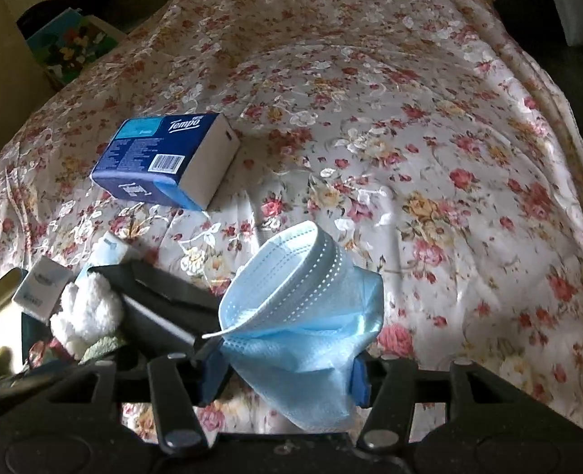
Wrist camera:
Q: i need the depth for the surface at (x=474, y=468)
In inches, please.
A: ~1.6 inches.
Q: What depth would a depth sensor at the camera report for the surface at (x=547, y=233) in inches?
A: ~8.7 inches.
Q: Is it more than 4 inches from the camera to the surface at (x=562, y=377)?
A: Yes.
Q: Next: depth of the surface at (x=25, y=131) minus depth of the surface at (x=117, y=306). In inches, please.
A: ~9.4 inches.
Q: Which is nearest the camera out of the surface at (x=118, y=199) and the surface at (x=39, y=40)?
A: The surface at (x=118, y=199).
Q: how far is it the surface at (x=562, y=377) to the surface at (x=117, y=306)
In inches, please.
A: ~13.1 inches.
